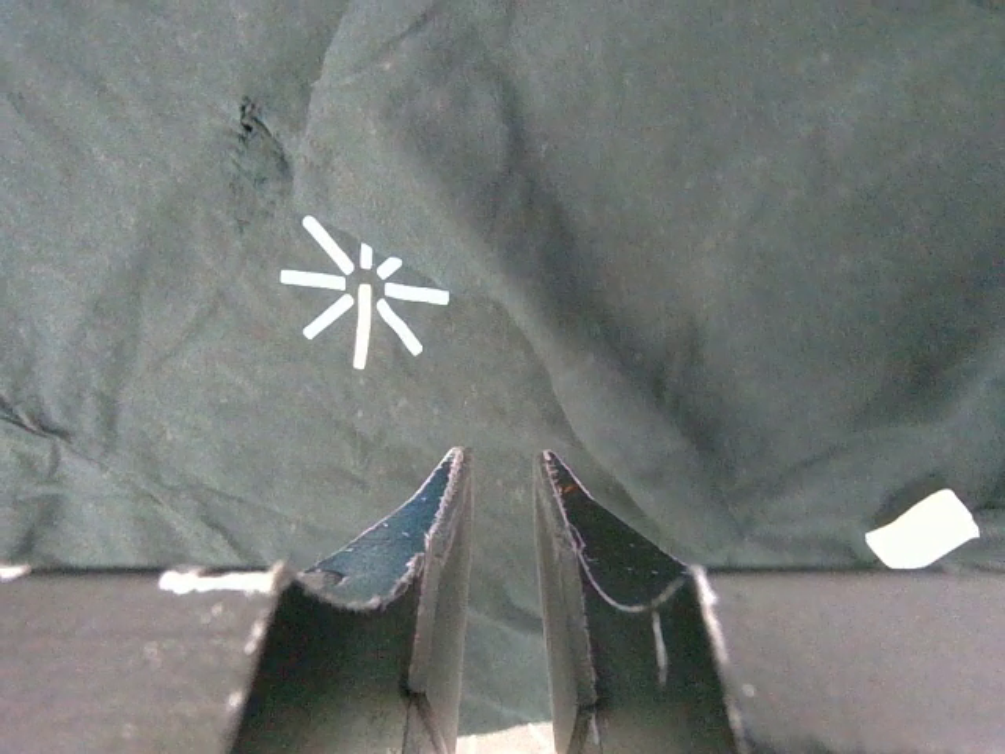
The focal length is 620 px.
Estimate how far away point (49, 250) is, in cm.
19.5
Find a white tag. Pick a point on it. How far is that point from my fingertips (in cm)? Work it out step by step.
Where the fingertips would meet: pixel (501, 464), depth ≈ 14.9 cm
White tag: pixel (922, 530), depth ≈ 20.8 cm
Forward = object depth - fingertip depth = 20.8 - 14.9 = 5.9 cm
Right of the fingertips ≈ 14.3 cm
Down from the fingertips ≈ 3.1 cm
Distance = √(forward² + right² + down²) = √(5.9² + 14.3² + 3.1²) = 15.8 cm
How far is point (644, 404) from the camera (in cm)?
19.3
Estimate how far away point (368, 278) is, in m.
0.193
